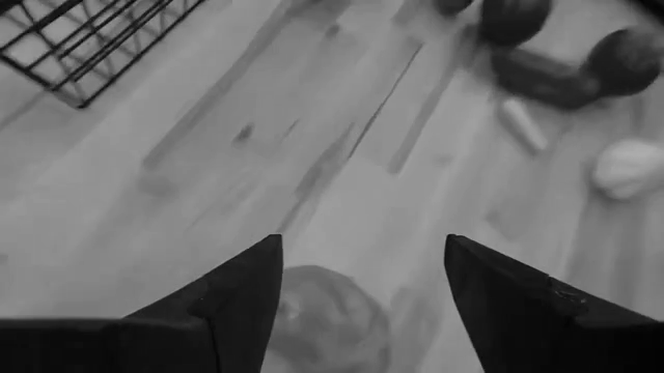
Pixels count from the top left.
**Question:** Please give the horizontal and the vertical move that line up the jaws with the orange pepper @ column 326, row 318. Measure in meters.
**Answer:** Left by 0.015 meters; down by 0.083 meters

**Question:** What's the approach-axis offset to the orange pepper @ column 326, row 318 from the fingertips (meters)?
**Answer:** Roughly 0.062 meters

